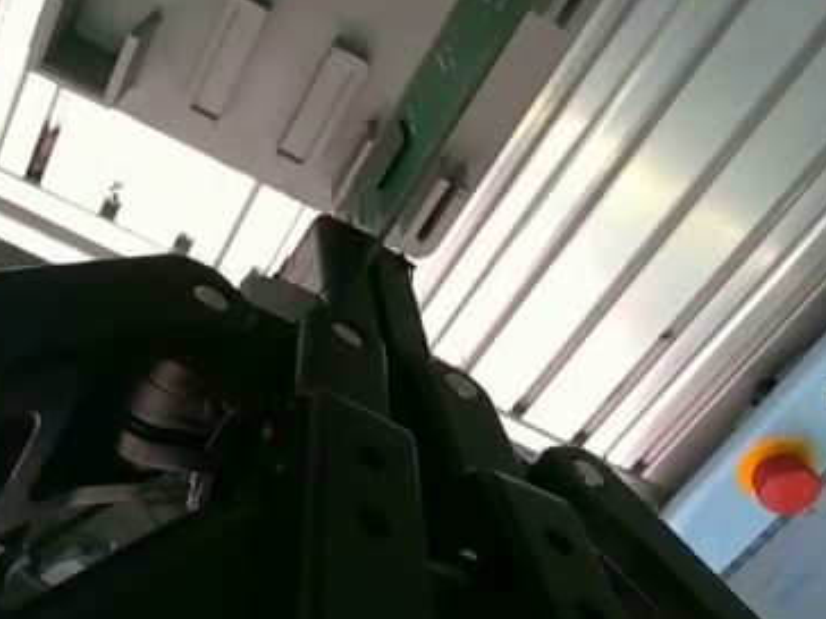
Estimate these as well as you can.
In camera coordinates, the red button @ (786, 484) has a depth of 16.6 in.
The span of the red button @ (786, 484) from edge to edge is 1.2 in.
